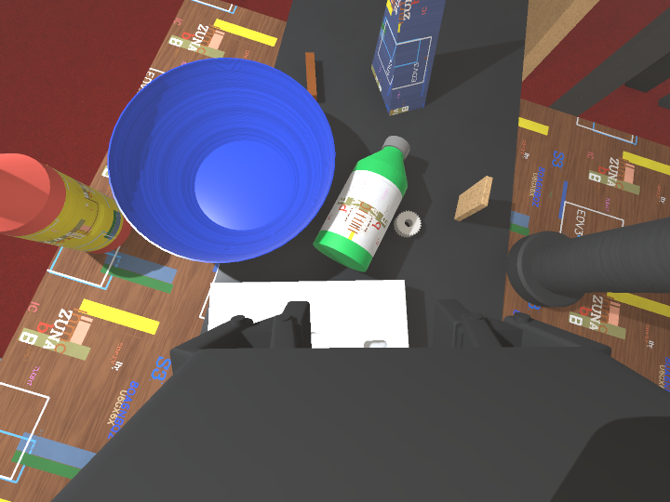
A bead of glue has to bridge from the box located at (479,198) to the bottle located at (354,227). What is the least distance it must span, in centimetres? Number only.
7.4
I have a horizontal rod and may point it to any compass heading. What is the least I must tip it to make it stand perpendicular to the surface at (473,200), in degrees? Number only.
0
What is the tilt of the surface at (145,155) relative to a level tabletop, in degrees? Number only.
58
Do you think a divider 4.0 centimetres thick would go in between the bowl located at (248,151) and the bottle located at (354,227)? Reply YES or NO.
NO
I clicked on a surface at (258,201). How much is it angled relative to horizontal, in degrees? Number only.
0
